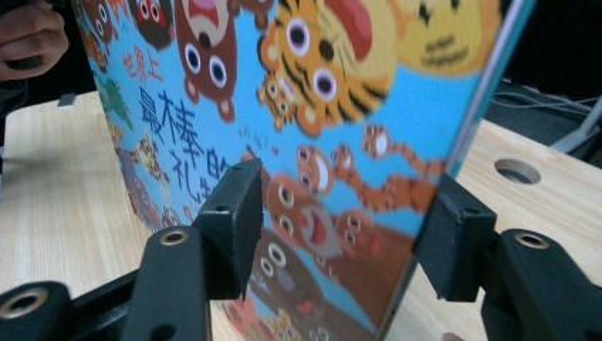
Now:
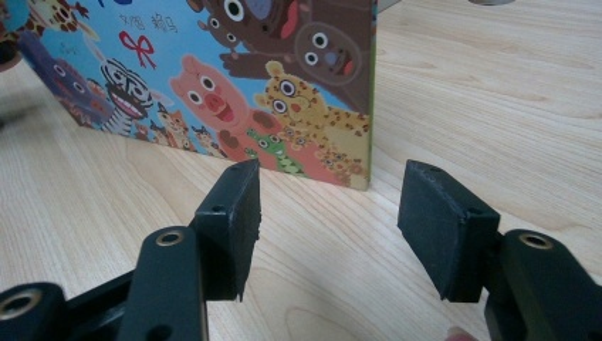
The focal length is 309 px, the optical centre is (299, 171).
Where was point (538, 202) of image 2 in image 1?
out of view
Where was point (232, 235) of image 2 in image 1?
on the gripper
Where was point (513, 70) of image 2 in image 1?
hidden
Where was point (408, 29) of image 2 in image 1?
hidden
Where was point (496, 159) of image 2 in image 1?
out of view
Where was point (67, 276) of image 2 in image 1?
out of view
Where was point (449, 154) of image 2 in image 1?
out of view
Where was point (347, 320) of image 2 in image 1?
out of view
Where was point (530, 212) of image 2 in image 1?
out of view
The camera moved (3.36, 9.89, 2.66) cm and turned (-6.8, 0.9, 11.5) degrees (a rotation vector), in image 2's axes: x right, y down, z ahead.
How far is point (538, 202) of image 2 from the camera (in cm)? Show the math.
Same point in image 1: out of view, so can't triangulate
Depth by eye ≈ 16.4 cm
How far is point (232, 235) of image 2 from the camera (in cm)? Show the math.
Same point in image 1: it moves with the camera, so can't triangulate
Depth by eye ≈ 7.3 cm
